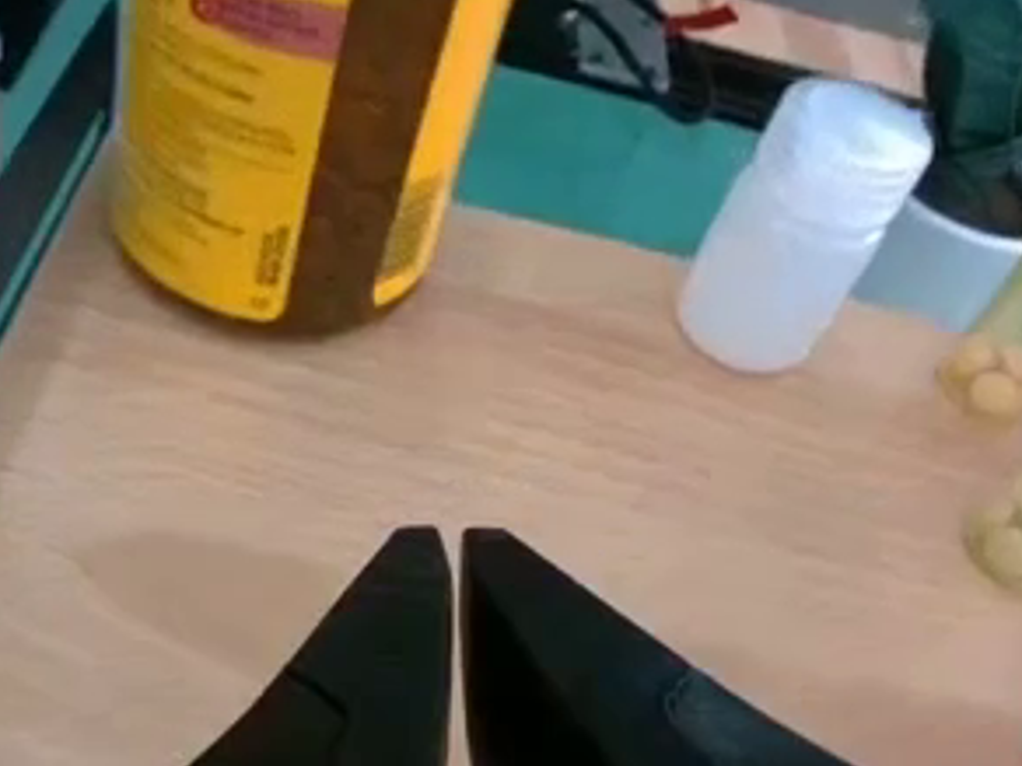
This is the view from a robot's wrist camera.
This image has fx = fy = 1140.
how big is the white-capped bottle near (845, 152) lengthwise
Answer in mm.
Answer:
65
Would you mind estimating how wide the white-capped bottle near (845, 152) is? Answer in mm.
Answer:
32
